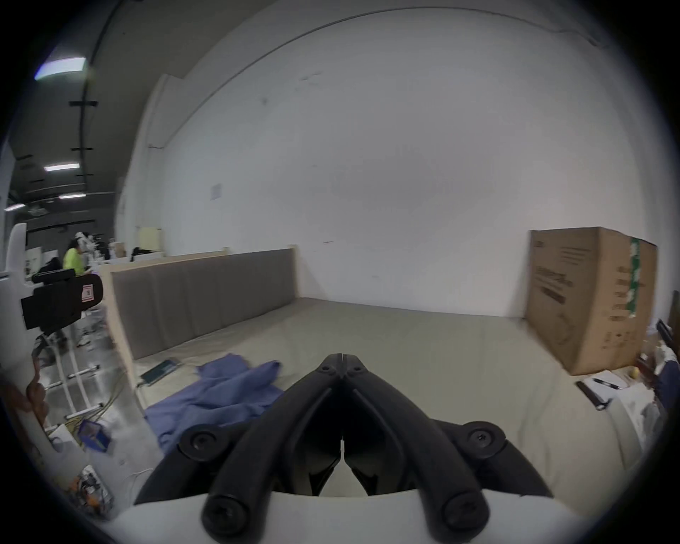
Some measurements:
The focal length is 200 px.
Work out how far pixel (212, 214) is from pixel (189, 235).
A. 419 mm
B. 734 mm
B
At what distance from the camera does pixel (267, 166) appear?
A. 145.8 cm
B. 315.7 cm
A
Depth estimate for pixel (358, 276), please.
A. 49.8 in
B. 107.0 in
A
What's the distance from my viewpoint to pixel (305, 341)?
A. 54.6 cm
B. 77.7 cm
B
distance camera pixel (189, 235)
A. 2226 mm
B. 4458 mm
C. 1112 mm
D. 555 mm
A
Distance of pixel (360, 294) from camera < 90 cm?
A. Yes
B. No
B
